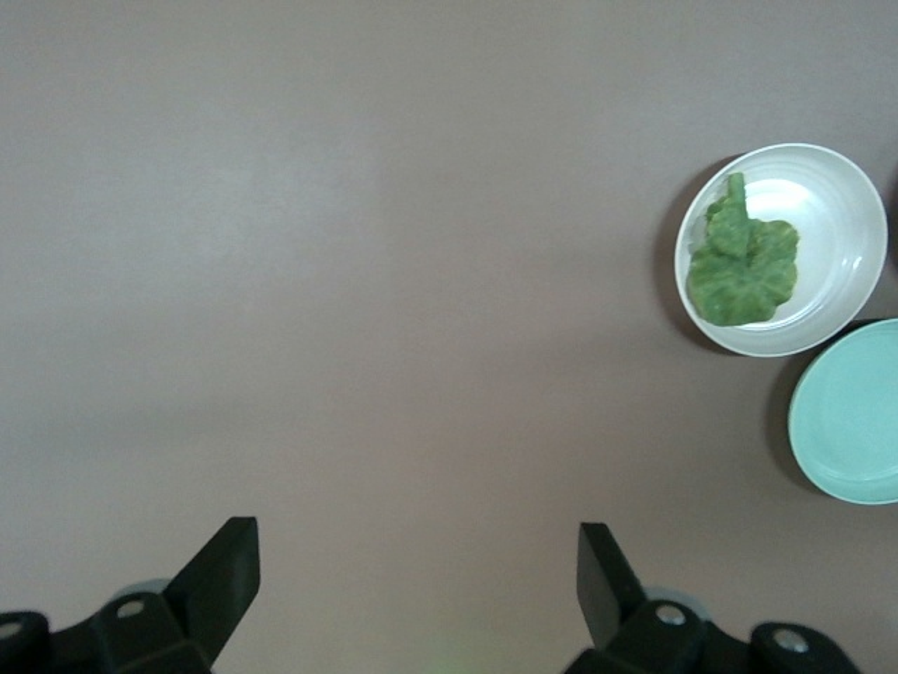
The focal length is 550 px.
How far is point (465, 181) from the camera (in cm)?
51.6
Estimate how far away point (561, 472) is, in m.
0.58
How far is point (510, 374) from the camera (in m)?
0.56
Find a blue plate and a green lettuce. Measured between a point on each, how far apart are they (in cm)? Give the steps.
Blue plate: pixel (843, 413), depth ≈ 56.1 cm
Green lettuce: pixel (744, 273), depth ≈ 51.8 cm
Gap in the image plane ≈ 19.0 cm
Depth gap = 56.1 − 51.8 = 4.3 cm
Total distance = √(gap in the image plane² + depth gap²) = √(19.0² + 4.3²) = 19.5 cm
